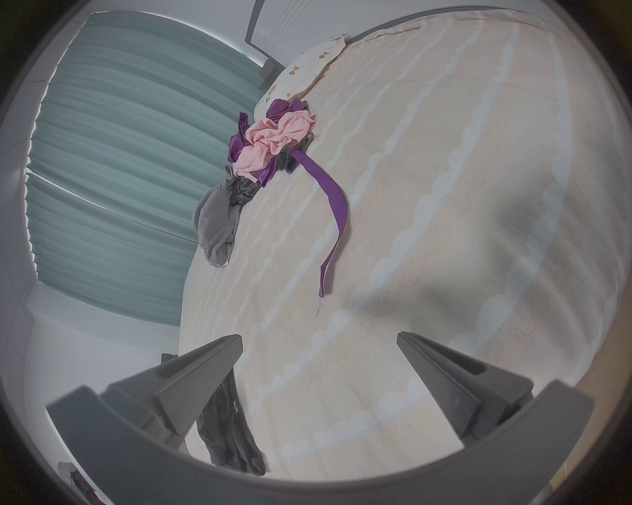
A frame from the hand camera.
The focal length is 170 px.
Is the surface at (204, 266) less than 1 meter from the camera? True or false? true
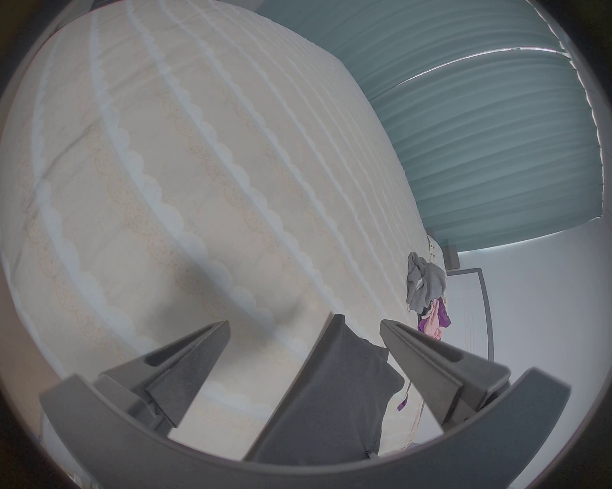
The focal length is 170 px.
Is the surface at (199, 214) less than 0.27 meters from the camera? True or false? true
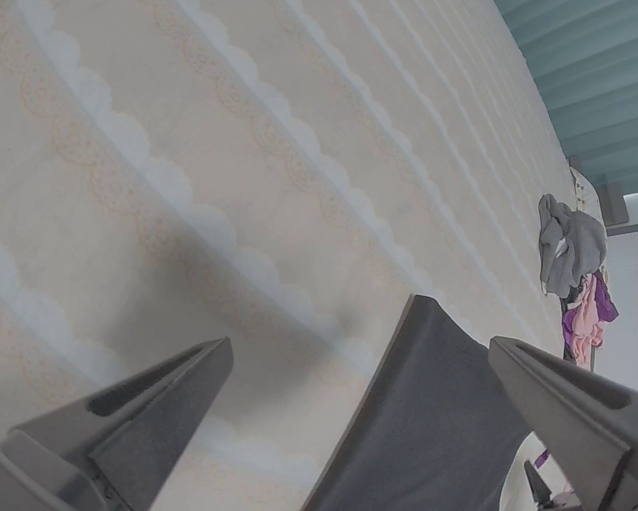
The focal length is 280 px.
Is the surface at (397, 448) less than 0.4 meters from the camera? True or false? true
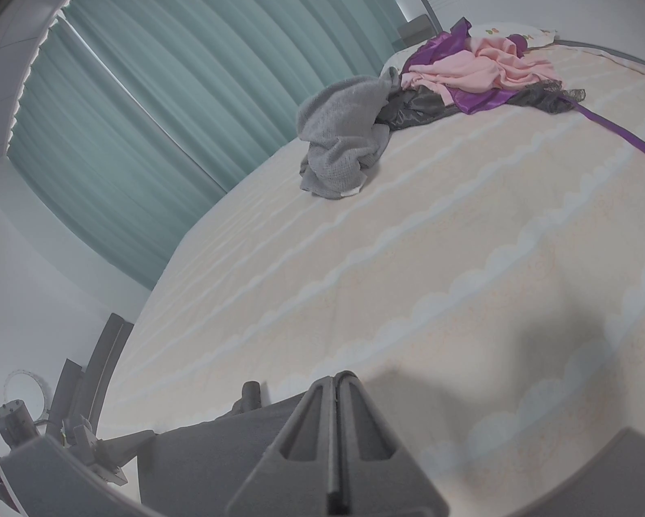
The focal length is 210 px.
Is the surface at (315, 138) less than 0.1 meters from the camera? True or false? false
